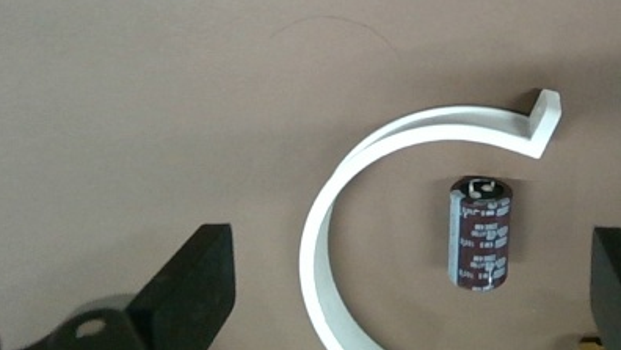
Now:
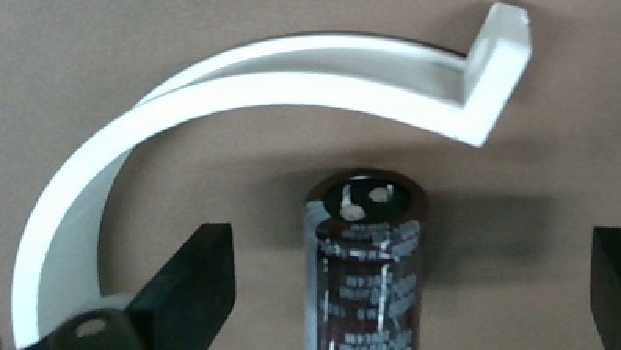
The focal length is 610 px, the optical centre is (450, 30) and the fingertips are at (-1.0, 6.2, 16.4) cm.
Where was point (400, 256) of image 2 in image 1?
[501, 214]
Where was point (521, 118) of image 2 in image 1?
[559, 146]
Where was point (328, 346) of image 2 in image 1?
[464, 263]
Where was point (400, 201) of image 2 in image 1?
[498, 190]
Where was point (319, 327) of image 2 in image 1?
[459, 254]
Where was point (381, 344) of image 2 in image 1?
[491, 262]
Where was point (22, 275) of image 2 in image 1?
[304, 250]
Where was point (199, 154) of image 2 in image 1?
[390, 170]
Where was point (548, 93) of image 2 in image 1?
[574, 133]
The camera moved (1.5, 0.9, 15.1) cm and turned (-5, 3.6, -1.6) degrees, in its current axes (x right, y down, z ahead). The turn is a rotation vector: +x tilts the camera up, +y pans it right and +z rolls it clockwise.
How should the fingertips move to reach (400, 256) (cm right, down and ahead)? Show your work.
Match in image 1: (501, 214)
Lens distortion: small
With the camera's turn undone = (501, 214) rotated by (5, -3.6, 1.6) degrees = (458, 158)
Shift in y = 158 - 256 = -98 px
Pixels from centre = 158 - 30 = 128 px
Depth = (focal length × move down - pixels from centre × move ahead) / shift = (610 × 0.9 - 128 × 15.1) / (-98) = (549 - 1932.8) / (-98) = -1383.8 / (-98) = 14.1 cm
Right of the camera = (x - centre x) × depth / focal length = (400 - 450) × 14.1 / 610 = -1.2 cm
Down from the camera = (y - centre y) × depth / focal length = (256 - 30) × 14.1 / 610 = 5.2 cm
From the fingertips = (right, down, depth) - fingertips = (-1.2, 5.2, 14.1) - (-1.0, 6.2, 16.4) = (-0.2, -1.0, -2.3) cm
Would the fingertips close on that exact spot? maybe
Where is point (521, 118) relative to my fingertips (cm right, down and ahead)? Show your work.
Match in image 1: (559, 146)
Lens distortion: small
With the camera's turn undone = (559, 146) rotated by (5, -3.6, 1.6) degrees = (516, 93)
Shift in y = 93 - 118 = -25 px
Pixels from centre = 93 - 30 = 63 px
Depth = (focal length × move down - pixels from centre × move ahead) / shift = (610 × 0.9 - 63 × 15.1) / (-25) = (549 - 951.3) / (-25) = -402.3 / (-25) = 16.1 cm
Right of the camera = (x - centre x) × depth / focal length = (521 - 450) × 16.1 / 610 = 1.9 cm
Down from the camera = (y - centre y) × depth / focal length = (118 - 30) × 16.1 / 610 = 2.3 cm
From the fingertips = (right, down, depth) - fingertips = (1.9, 2.3, 16.1) - (-1.0, 6.2, 16.4) = (2.9, -3.9, -0.3) cm
Would the fingertips close on that exact spot? no
